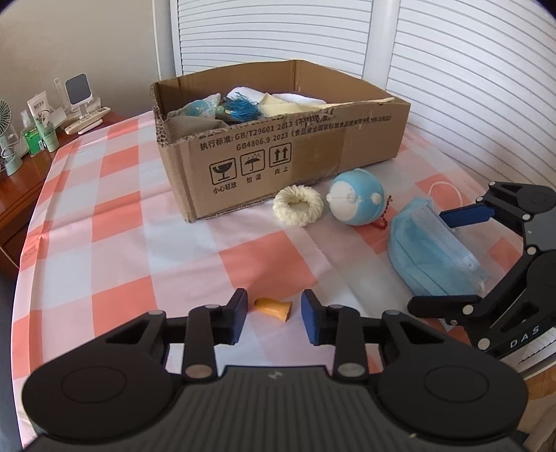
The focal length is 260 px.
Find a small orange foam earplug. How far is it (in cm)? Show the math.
Position in the image: (273, 308)
Edges: (253, 306), (291, 312)
Span in the image = sqrt((291 - 253)^2 + (312 - 306)^2) = 38 px
True span ≈ 2.5 cm
Depth = focal length * true span / span in the image = 260 * 2.5 / 38 = 17.1 cm
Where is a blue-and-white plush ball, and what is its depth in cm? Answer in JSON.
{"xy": [356, 199], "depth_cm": 18.1}
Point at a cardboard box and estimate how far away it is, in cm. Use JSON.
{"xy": [278, 149], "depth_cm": 19.4}
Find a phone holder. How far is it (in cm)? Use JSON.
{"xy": [78, 92], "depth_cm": 43.5}
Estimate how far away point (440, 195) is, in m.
0.24
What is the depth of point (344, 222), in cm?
20.0
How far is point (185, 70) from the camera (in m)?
0.77
